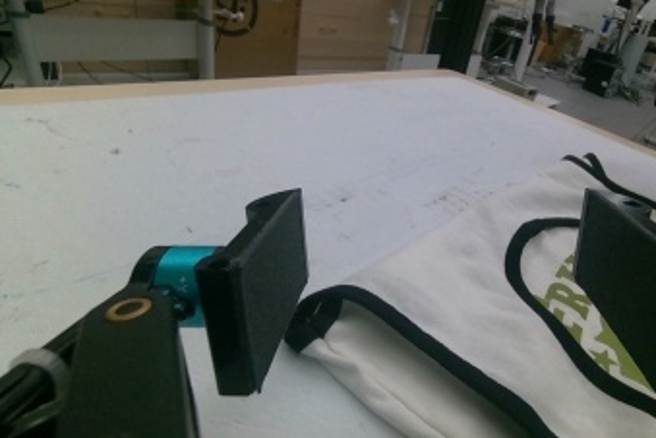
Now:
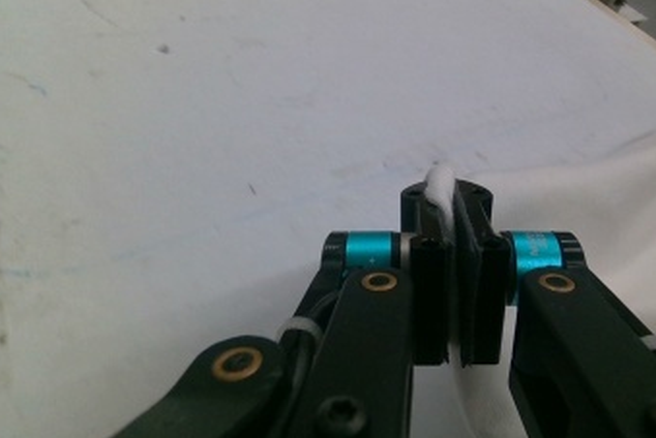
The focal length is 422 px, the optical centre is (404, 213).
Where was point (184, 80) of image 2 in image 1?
[132, 168]
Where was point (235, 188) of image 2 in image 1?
[174, 230]
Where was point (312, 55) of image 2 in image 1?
[238, 143]
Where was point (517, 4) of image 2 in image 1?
[414, 93]
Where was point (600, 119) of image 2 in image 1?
[488, 158]
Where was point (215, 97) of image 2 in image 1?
[158, 176]
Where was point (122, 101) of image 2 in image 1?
[82, 186]
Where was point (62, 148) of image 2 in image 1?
[33, 218]
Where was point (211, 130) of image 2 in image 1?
[155, 197]
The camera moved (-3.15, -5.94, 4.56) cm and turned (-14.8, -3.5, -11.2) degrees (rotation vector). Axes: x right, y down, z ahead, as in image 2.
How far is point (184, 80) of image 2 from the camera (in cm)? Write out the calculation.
Same point in image 1: (132, 168)
Lens distortion: small
Without the rotation = (132, 168) rotated by (14.8, 3.5, 11.2) degrees = (173, 3)
Parallax in y = 3 − 80 = -77 px
Pixels from centre = 3 − 213 = -210 px
Depth = (focal length × move down − pixels from centre × move ahead) / parallax = (422 × (-5.94) − (-210) × 4.56) / (-77) = (-2506.68 − (-957.6)) / (-77) = -1549.08 / (-77) = 20.1 cm
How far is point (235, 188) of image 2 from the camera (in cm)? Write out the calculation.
Same point in image 1: (174, 230)
Lens distortion: small
Without the rotation = (174, 230) rotated by (14.8, 3.5, 11.2) degrees = (210, 78)
Parallax in y = 78 − 188 = -110 px
Pixels from centre = 78 − 213 = -135 px
Depth = (focal length × move down − pixels from centre × move ahead) / parallax = (422 × (-5.94) − (-135) × 4.56) / (-110) = (-2506.68 − (-615.6)) / (-110) = -1891.08 / (-110) = 17.2 cm
